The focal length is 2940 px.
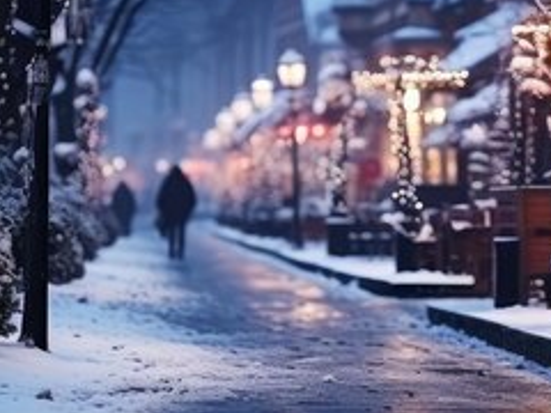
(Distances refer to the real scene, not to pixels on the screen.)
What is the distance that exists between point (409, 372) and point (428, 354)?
2.97 metres

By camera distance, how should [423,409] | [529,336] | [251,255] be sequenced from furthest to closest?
[251,255]
[529,336]
[423,409]

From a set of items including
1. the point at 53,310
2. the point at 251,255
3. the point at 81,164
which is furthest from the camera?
the point at 251,255

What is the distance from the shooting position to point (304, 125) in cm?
7934

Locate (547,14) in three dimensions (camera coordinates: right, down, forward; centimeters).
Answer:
(344, -242, 3698)

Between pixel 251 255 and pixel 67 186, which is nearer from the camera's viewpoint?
pixel 67 186

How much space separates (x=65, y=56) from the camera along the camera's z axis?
48.6m

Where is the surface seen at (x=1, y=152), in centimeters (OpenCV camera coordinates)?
(-322, -64, 3473)

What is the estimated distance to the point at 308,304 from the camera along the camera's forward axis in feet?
130

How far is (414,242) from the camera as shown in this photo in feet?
151

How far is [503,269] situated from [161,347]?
729cm

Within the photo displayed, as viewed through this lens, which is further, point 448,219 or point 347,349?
point 448,219

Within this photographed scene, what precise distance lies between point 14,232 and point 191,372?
257 inches

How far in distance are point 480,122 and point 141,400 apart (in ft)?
121

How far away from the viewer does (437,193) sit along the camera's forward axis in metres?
56.2

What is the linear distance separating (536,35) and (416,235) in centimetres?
888

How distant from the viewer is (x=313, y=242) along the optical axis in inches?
3092

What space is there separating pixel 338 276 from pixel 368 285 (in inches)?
188

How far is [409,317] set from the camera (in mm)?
35356

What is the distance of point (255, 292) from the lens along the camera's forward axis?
4415 centimetres

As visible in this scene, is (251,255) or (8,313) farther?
(251,255)

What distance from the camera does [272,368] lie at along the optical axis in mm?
24687

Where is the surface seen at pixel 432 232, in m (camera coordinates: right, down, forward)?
(2.63, 0.44, 49.05)
